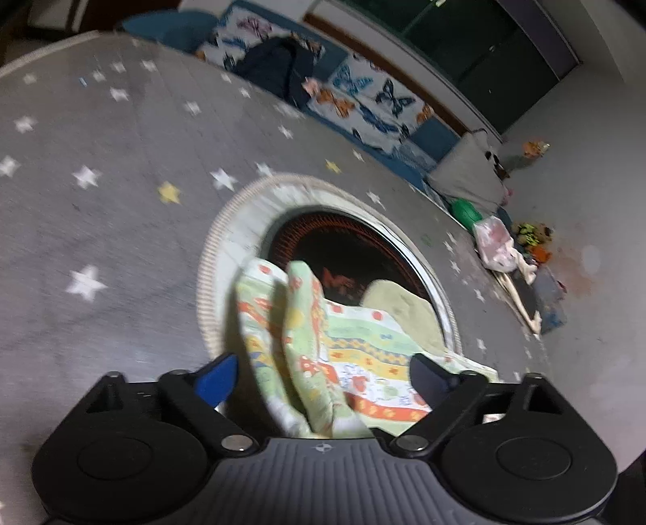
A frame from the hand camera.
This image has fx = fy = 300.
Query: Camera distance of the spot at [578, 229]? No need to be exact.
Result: 146 cm.
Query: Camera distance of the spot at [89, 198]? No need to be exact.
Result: 17 cm.
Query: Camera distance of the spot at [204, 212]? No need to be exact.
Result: 23 cm.
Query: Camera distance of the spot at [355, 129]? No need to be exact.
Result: 151 cm.
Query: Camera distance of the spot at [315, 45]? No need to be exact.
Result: 127 cm.
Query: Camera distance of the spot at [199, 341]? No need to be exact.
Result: 17 cm.
